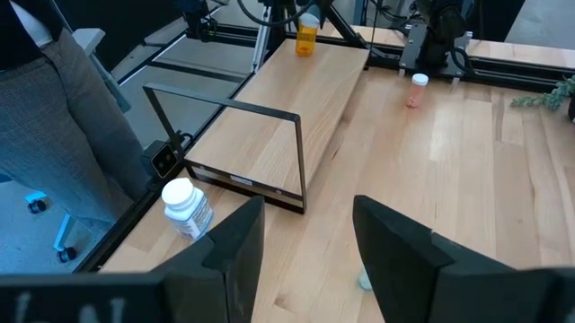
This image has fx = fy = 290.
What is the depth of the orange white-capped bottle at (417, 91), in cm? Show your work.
Physical size ≈ 6.6 cm
Opposite edges: (414, 107), (421, 73)
Size in the image = √((421 - 414)² + (107 - 73)²) = 35 px
Distance = focal length · physical size / size in the image = 290 · 6.6 / 35 = 54.7 cm
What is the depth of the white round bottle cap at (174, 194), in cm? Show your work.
Physical size ≈ 3.9 cm
Opposite edges: (164, 201), (191, 183)
Size in the image = √((191 - 164)² + (201 - 183)²) = 32 px
Distance = focal length · physical size / size in the image = 290 · 3.9 / 32 = 35.3 cm
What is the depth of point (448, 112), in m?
0.544
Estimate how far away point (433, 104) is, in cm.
56.3
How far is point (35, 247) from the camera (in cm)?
137.4
